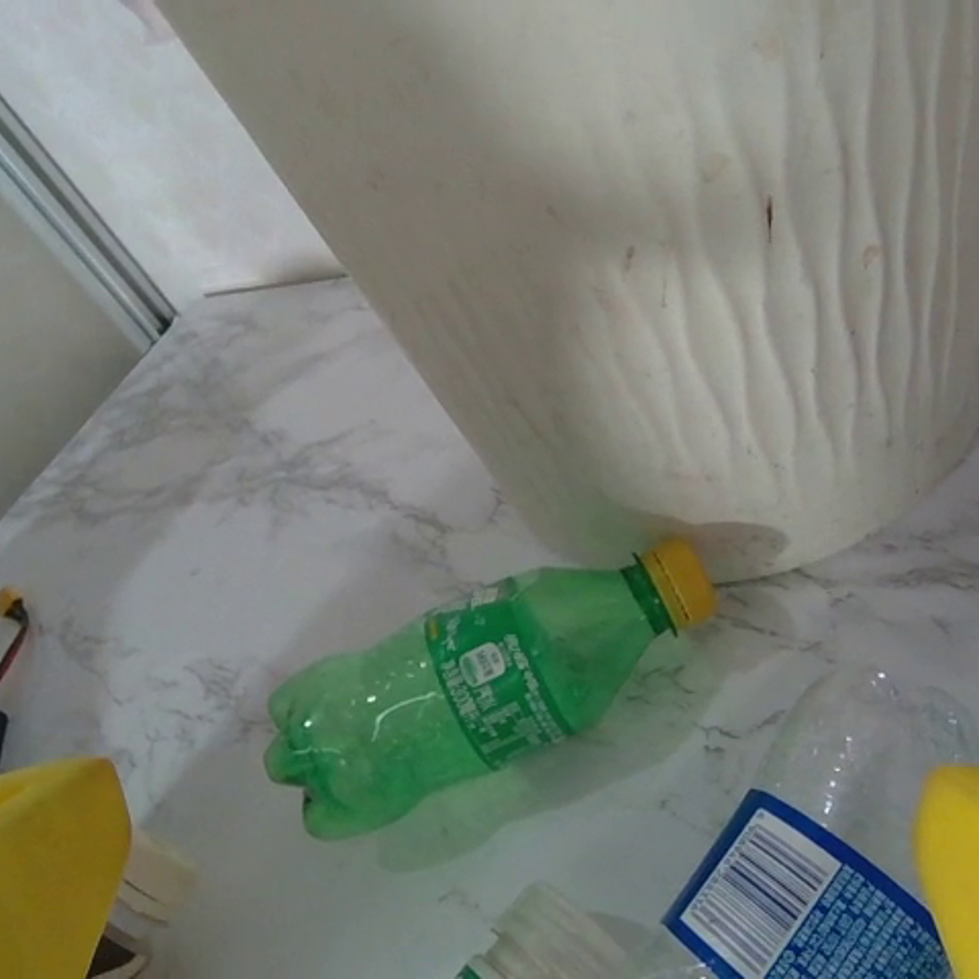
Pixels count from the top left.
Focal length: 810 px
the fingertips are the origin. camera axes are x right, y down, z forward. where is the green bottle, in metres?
(-0.012, 0.027, 0.160)
